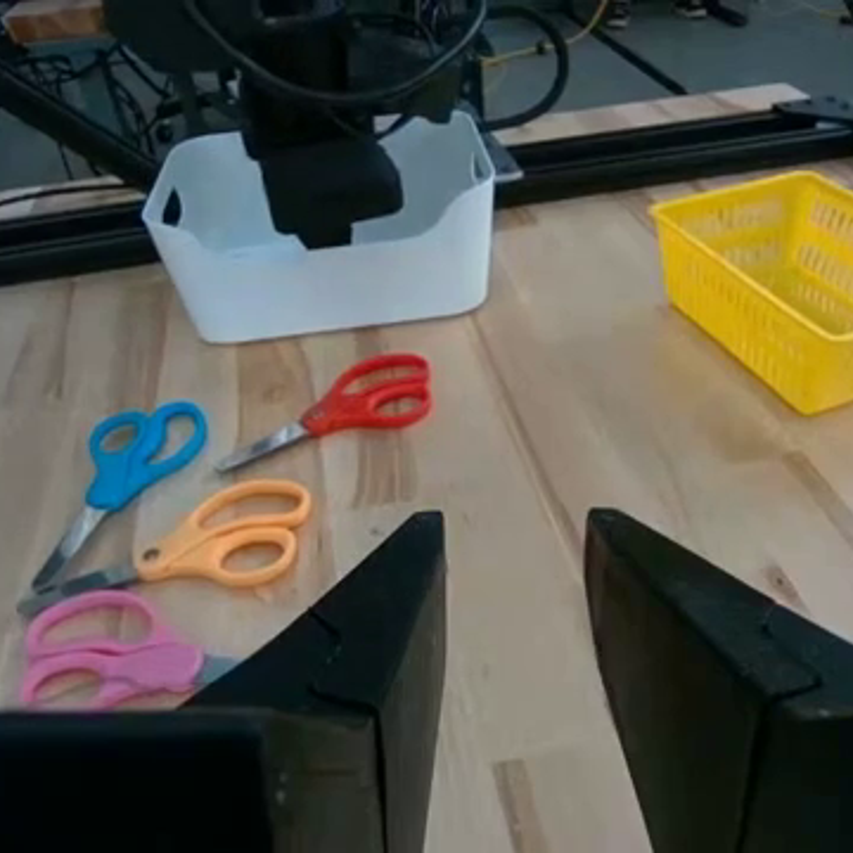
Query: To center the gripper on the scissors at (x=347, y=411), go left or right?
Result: left
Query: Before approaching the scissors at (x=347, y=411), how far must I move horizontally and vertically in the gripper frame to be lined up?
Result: left by 6.7 cm and down by 7.9 cm
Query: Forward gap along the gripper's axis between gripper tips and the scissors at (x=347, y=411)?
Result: 27.7 cm
